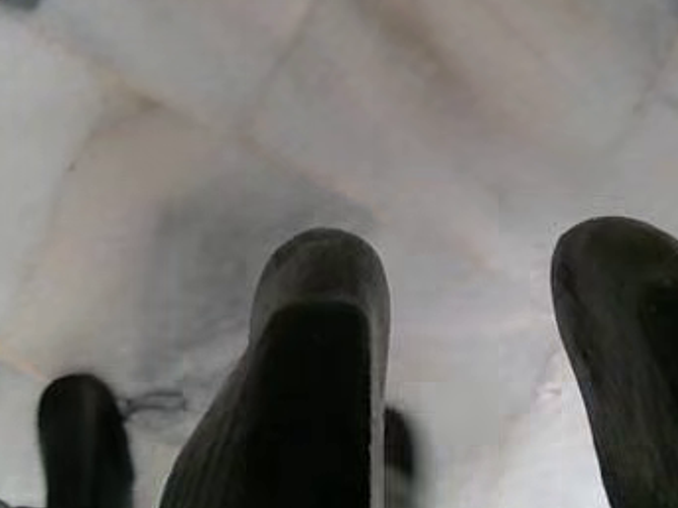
Operator: In this picture, how far from the camera is the spot at (235,38)?
A: 1040 mm
B: 678 mm
Robot: B
Operator: Estimate, in the real 3D scene, the distance from the spot at (621,172) to the spot at (596,127).
A: 43 mm
B: 21 mm
Robot: A
Operator: The spot at (353,168) — depth?
A: 191 mm
B: 666 mm
C: 357 mm
Robot: B
